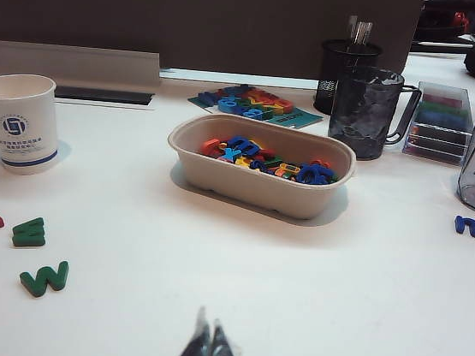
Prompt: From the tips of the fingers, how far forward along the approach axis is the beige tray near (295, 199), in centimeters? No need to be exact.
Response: About 23 centimeters.

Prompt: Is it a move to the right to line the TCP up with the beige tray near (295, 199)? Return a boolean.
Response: true

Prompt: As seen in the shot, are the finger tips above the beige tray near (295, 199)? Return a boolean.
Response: False.

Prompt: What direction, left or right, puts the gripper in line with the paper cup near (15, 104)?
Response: Left, that's it.

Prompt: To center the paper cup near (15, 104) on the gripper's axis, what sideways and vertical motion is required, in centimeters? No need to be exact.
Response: Aligning the claw with the paper cup near (15, 104) in the tool frame takes 21 centimeters to the left and 5 centimeters down.

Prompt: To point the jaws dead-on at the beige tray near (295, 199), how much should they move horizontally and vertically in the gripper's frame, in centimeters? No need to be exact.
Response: You'd move 5 centimeters to the right and 12 centimeters down.

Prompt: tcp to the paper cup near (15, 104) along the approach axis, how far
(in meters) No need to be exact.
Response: Close to 0.28 meters.

